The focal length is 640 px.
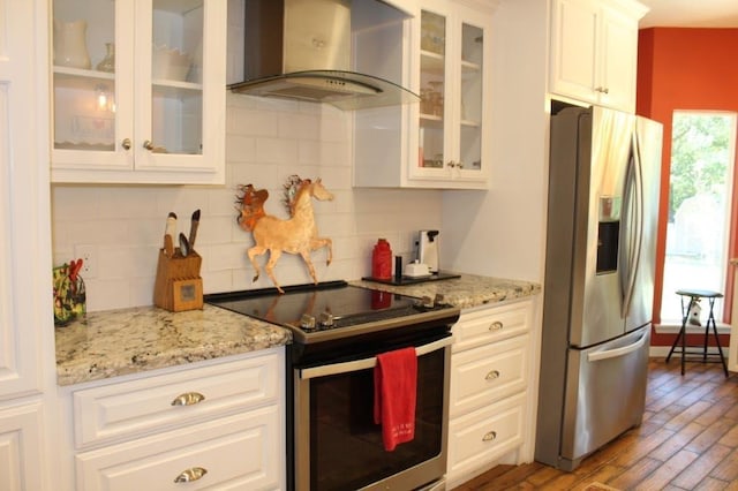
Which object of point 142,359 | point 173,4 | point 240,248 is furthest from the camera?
point 240,248

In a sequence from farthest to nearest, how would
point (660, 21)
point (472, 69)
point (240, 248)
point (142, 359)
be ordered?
point (660, 21) → point (472, 69) → point (240, 248) → point (142, 359)

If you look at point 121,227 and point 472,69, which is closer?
point 121,227

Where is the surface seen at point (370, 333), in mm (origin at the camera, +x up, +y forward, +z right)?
(-306, 2238, 6)

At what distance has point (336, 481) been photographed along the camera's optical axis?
7.38 feet

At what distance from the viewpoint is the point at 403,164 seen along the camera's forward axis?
294 centimetres

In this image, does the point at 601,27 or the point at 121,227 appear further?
the point at 601,27

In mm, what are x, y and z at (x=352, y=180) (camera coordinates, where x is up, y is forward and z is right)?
(318, 3146, -82)

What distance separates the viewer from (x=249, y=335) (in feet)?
6.63

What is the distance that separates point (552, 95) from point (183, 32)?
71.3 inches

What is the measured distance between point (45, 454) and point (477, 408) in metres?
1.87

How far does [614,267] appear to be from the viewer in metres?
3.29

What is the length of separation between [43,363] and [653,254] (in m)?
3.17

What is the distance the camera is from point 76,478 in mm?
1717

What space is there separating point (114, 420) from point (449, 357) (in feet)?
4.46

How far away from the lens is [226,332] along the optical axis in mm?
2055

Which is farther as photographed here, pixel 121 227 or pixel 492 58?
pixel 492 58

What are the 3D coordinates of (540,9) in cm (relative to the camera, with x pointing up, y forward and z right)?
(114, 312, 83)

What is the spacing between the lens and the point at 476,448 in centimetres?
298

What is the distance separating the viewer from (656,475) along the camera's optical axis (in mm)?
3129

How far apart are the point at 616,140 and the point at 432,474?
1832 millimetres

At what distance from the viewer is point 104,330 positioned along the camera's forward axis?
2049 mm

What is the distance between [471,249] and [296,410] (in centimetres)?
169
